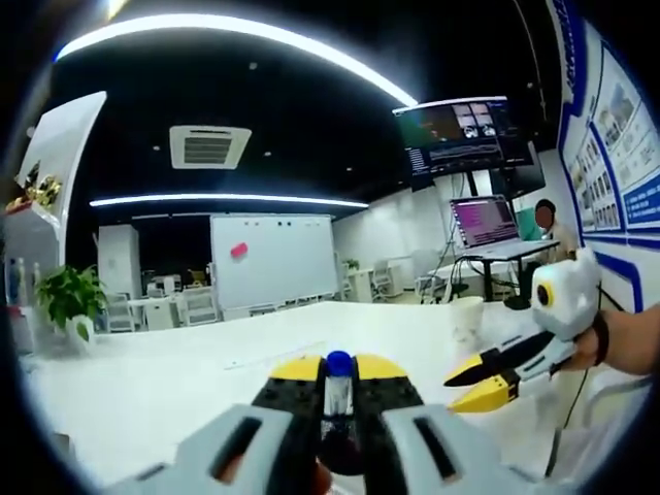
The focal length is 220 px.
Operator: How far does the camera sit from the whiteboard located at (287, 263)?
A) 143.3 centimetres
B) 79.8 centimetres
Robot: A)
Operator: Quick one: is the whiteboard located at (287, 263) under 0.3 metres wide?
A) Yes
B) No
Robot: B)
